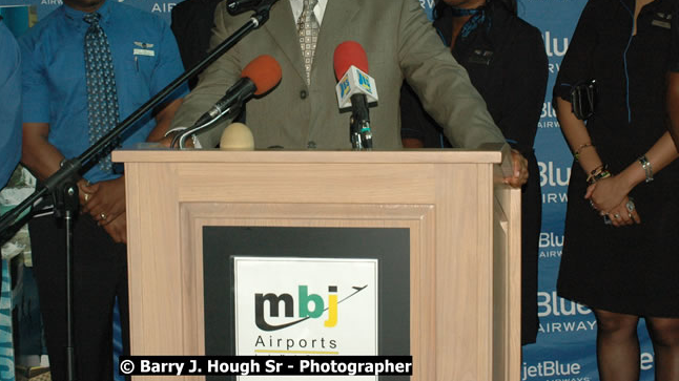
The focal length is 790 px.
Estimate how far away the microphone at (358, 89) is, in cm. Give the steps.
Edge pixels: (349, 40), (365, 150)
Real size parallel to the image plane ≈ 25.1 cm
Size in the image = √((365 − 349)² + (150 − 40)²) = 111 px
Distance = focal length × real size / size in the image = 790 × 25.1 / 111 = 178.6 cm
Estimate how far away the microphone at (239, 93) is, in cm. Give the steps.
Edge pixels: (273, 57), (201, 129)
Real size parallel to the image plane ≈ 24.9 cm
Size in the image = √((273 − 201)² + (129 − 57)²) = 102 px
Distance = focal length × real size / size in the image = 790 × 24.9 / 102 = 192.9 cm
